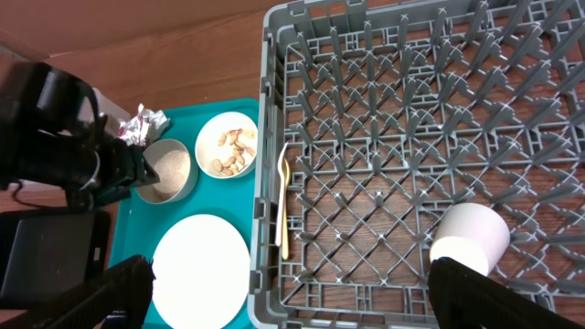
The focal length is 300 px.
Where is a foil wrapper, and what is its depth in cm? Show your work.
Pixel: (141, 131)
Endpoints: (133, 118), (156, 138)
Apparent span = √((156 − 133)² + (138 − 118)²) = 30 px
True span ≈ 5.6 cm
Distance from the camera = focal length × true span ÷ apparent span = 300 × 5.6 ÷ 30 = 56.0 cm
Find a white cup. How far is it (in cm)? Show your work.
Pixel: (472, 237)
Endpoints: (438, 228), (507, 246)
Apparent span = √((507 − 438)² + (246 − 228)²) = 71 px
True span ≈ 7.9 cm
Distance from the camera = focal length × true span ÷ apparent span = 300 × 7.9 ÷ 71 = 33.4 cm
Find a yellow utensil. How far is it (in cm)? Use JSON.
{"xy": [285, 163], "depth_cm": 46.9}
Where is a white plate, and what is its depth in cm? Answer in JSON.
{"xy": [202, 255], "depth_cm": 50.5}
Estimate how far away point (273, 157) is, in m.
0.460
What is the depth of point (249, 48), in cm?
61.9
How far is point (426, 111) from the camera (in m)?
0.469
